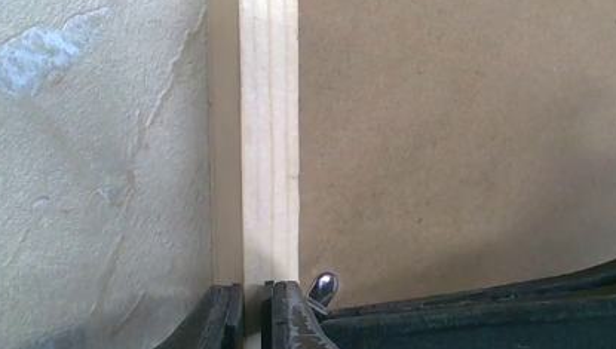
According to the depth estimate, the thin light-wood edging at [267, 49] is 14.3 cm from the camera.
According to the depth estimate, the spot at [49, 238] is 14.3 cm from the camera.
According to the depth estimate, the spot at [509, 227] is 20.2 cm from the camera.
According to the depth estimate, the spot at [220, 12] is 14.8 cm from the camera.
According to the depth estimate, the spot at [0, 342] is 14.0 cm from the camera.
